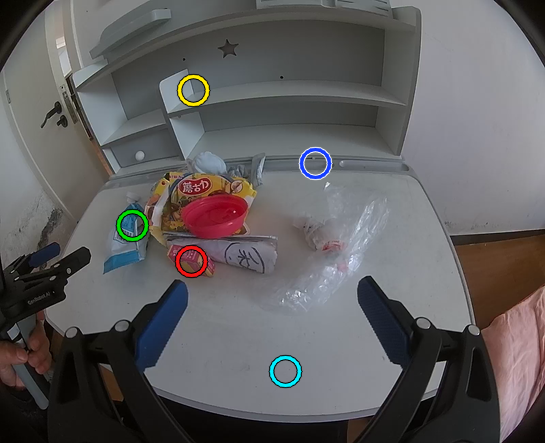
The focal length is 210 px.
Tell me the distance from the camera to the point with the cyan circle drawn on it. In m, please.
0.180

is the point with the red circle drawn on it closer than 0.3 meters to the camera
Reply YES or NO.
YES

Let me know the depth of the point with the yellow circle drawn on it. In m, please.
0.435

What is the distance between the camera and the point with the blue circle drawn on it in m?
0.389

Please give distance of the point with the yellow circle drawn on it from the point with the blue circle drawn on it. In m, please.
0.372

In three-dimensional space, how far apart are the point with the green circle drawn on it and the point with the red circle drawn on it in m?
0.132

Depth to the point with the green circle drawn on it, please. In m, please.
0.269

